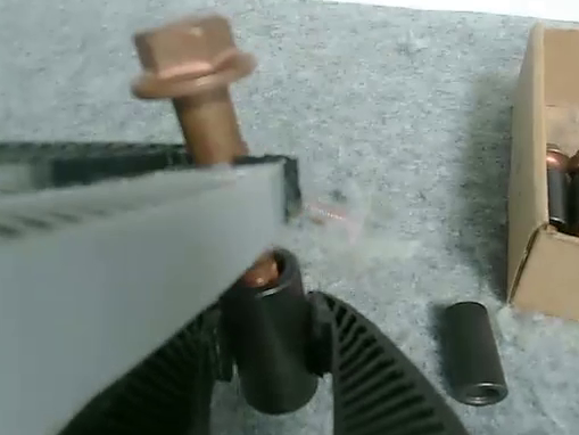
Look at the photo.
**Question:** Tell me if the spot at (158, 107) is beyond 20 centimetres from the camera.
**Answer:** yep

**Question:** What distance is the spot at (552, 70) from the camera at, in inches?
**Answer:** 11.2 inches

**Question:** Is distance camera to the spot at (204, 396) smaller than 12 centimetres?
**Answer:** yep

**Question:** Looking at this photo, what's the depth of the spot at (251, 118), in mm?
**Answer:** 325 millimetres

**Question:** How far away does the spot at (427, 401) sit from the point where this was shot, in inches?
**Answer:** 3.4 inches

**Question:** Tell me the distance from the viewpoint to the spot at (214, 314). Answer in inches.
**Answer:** 4.4 inches

